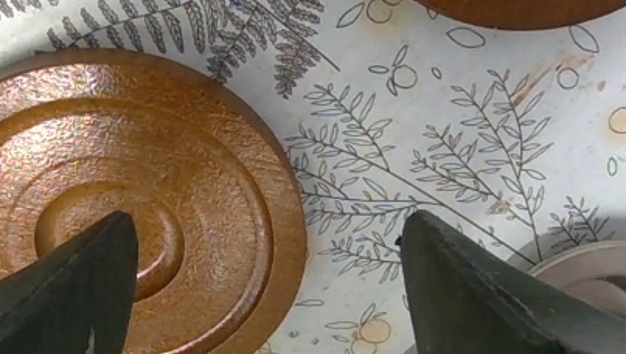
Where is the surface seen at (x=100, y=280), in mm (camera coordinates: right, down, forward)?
(-37, 18, 116)

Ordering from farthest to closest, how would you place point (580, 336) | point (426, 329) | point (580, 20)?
point (580, 20)
point (426, 329)
point (580, 336)

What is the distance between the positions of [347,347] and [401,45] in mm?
101

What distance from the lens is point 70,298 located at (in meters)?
0.099

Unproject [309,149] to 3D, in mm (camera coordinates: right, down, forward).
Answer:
(-1, -8, 187)

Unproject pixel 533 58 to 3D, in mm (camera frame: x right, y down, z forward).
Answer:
(59, -32, 182)

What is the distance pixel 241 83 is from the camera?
0.577ft

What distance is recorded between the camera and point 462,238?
12.6cm

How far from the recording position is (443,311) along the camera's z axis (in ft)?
0.378

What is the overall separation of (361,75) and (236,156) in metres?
0.039

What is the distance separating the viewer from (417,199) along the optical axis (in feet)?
0.651

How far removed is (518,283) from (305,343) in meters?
0.128

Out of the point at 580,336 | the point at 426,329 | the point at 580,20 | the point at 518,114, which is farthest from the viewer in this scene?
the point at 518,114

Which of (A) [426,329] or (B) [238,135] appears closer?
(A) [426,329]

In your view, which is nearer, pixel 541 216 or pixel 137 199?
pixel 137 199

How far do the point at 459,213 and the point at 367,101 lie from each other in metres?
0.047

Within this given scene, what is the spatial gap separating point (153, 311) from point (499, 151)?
0.110 m

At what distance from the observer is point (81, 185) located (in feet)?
0.574

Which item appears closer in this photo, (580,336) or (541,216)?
(580,336)

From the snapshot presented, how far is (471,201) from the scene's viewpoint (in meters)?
0.201

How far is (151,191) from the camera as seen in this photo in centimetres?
17.9

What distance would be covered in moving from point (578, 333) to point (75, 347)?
0.232 ft

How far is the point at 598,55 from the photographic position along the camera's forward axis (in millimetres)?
183
